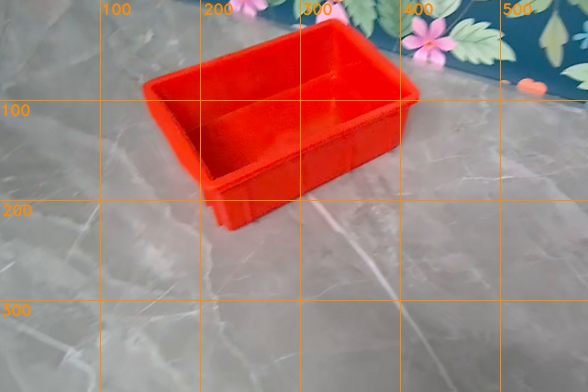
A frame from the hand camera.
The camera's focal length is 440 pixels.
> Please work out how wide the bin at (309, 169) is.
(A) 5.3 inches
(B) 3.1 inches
(A)
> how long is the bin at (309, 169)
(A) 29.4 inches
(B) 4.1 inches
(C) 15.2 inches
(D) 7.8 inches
(D)
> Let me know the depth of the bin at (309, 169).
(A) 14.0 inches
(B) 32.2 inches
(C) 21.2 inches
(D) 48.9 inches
(A)
